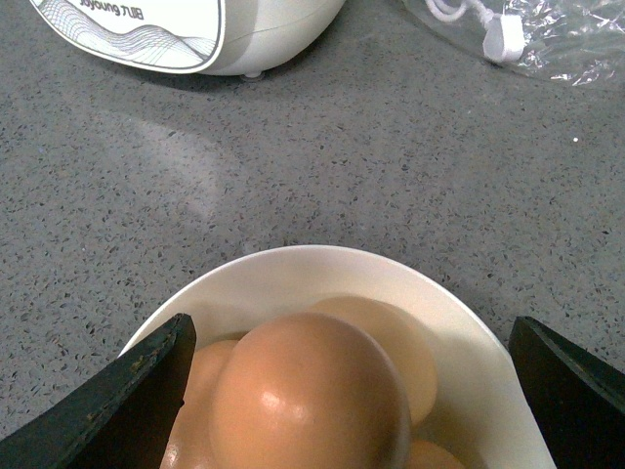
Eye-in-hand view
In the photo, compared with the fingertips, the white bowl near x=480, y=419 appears lower.
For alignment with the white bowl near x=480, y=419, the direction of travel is right.
